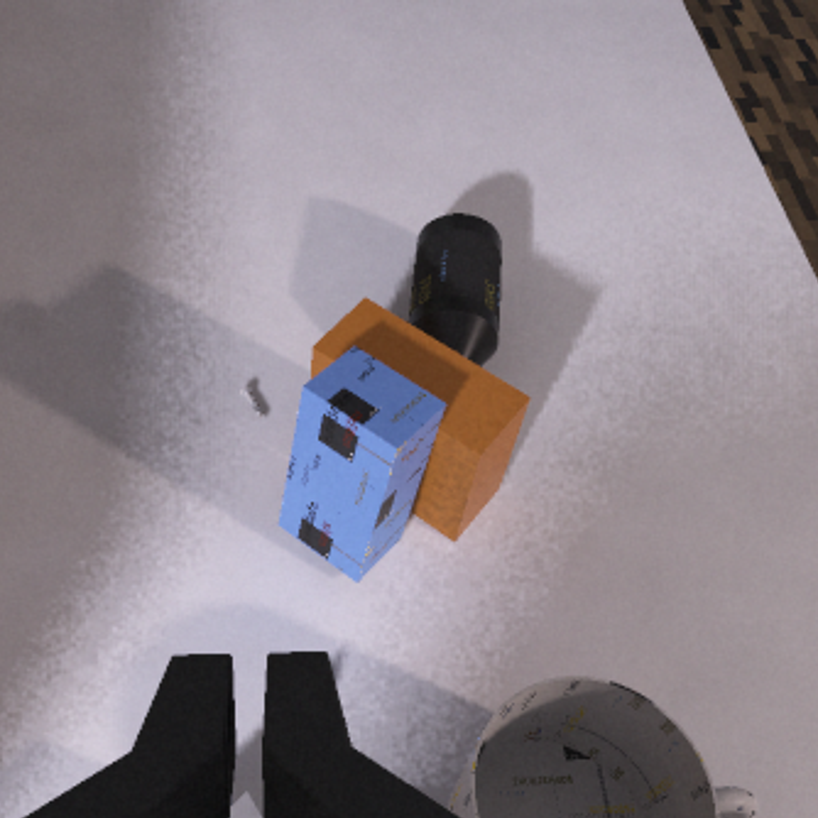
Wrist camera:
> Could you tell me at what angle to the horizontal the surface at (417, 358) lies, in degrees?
0 degrees
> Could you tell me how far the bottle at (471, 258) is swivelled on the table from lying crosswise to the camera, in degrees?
86 degrees
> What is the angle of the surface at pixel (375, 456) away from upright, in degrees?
11 degrees
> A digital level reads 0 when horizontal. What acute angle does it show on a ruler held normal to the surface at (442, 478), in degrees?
0 degrees
